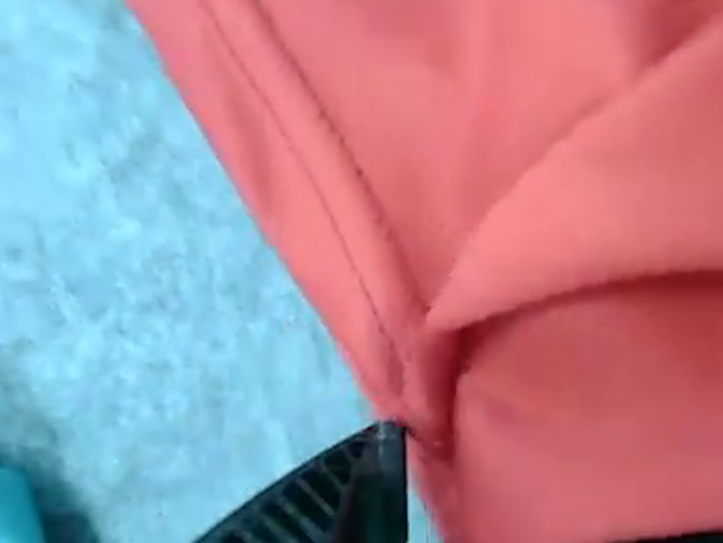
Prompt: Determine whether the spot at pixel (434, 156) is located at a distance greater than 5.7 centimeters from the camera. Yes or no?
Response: yes

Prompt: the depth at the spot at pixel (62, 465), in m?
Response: approximately 0.154 meters

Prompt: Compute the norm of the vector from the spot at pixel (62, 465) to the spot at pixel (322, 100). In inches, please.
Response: approximately 3.1 inches

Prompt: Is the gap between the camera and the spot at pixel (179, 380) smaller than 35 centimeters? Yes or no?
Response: yes

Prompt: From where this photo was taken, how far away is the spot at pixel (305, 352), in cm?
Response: approximately 13.9 centimeters

